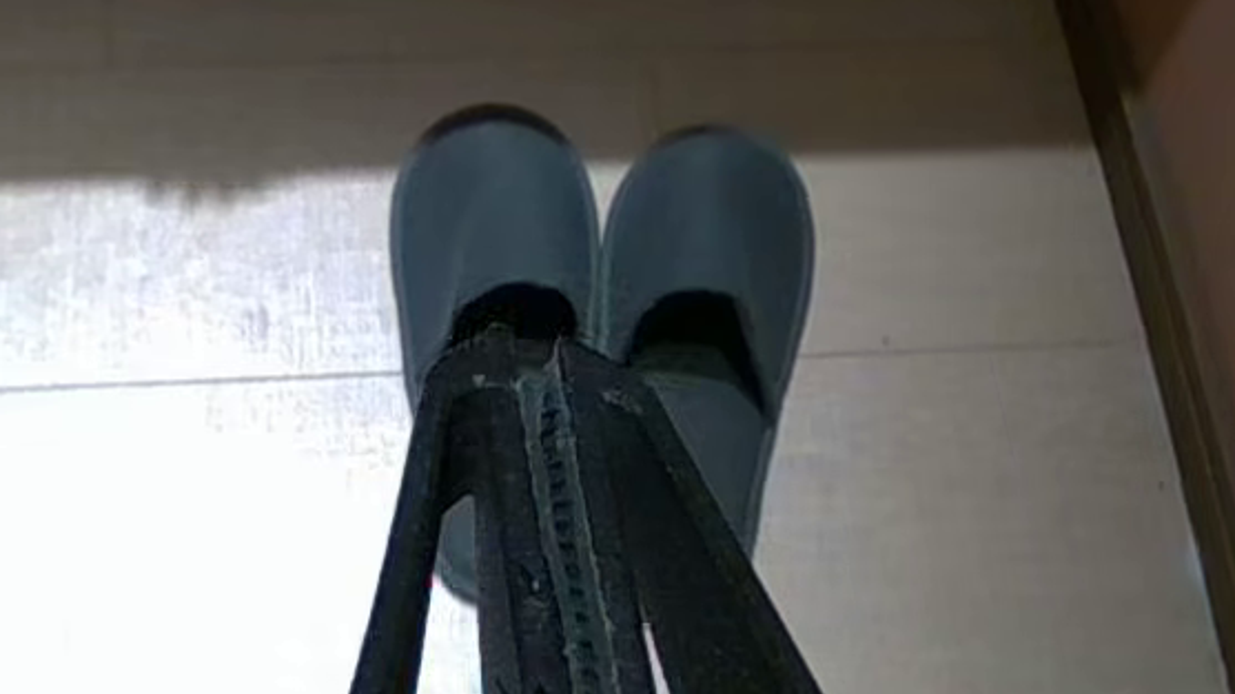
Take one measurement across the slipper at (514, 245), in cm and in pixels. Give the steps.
Real span ≈ 10.7 cm
Endpoints: (390, 260), (595, 236)
Apparent span = √((595 - 390)² + (260 - 236)²) = 206 px
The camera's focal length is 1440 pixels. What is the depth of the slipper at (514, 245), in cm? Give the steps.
Depth = focal length · real span / apparent span = 1440 · 10.7 / 206 = 74.8 cm
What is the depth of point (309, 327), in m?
0.75
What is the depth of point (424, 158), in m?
0.77
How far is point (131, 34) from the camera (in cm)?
81.5
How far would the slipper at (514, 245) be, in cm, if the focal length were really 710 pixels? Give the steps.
Depth = focal length · real span / apparent span = 710 · 10.7 / 206 = 36.9 cm
